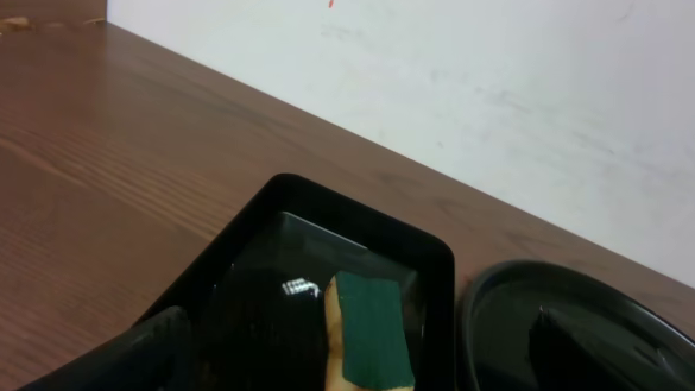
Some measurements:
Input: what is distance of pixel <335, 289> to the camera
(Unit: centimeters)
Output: 29.1 cm
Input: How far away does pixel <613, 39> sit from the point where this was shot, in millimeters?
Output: 478 mm
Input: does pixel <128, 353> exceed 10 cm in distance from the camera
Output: no
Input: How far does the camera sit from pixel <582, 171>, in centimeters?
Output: 56.0 cm
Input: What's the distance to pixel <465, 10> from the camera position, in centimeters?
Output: 50.5 cm
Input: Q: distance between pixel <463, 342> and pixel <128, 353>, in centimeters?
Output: 29.6 cm
